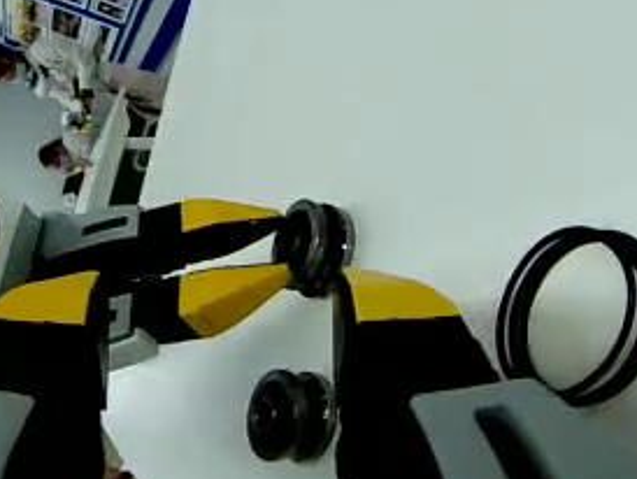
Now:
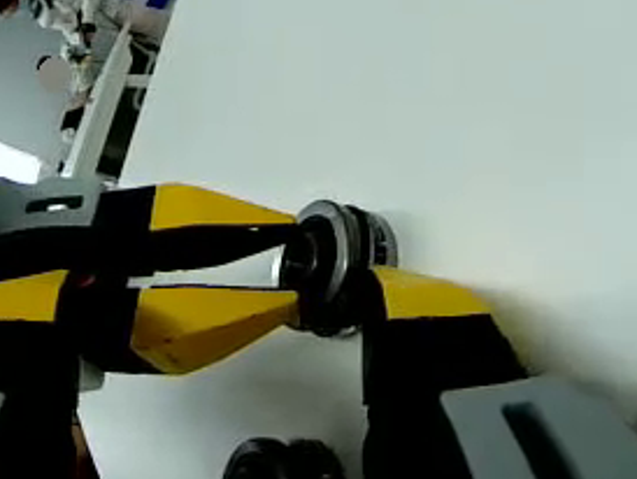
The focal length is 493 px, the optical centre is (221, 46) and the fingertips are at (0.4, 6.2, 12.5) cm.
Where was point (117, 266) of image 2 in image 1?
[156, 266]
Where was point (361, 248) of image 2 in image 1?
[332, 233]
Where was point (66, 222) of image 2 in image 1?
[116, 236]
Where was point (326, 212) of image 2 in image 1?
[305, 208]
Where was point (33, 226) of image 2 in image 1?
[90, 244]
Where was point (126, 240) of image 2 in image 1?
[161, 242]
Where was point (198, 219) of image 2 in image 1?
[216, 219]
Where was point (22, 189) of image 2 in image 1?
[76, 219]
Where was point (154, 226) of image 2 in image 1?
[185, 228]
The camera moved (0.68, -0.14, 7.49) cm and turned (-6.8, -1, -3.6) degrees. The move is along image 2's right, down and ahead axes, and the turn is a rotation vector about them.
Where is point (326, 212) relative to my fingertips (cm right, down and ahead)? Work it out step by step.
In image 1: (305, 208)
Lens distortion: small
Corrected for the turn = (305, 208) rotated by (6.8, 1, 3.6) degrees = (303, 151)
Parallax in y = 151 - 212 = -61 px
Pixels from centre = 151 - 46 = 105 px
Depth = (focal length * move down - pixels from centre * move ahead) / parallax = (493 * (-0.14) - 105 * 7.49) / (-61) = (-69.02 - 786.45) / (-61) = -855.47 / (-61) = 14.0 cm
Right of the camera ≈ 3.2 cm
Down from the camera ≈ 5.0 cm
Offset = (right, down, depth) - fingertips = (3.2, 5.0, 14.0) - (0.4, 6.2, 12.5) = (2.8, -1.2, 1.5) cm
Between the fingers? maybe
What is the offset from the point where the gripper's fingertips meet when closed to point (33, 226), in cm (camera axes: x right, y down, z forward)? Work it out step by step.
In image 1: (90, 244)
Lens distortion: too large to triangulate
Depth by eye ≈ 15.6 cm
Right of the camera ≈ -6.6 cm
Down from the camera ≈ 6.3 cm
Offset = (right, down, depth) - fingertips = (-6.6, 6.3, 15.6) - (0.4, 6.2, 12.5) = (-7.0, 0.1, 3.1) cm
Between the fingers? no
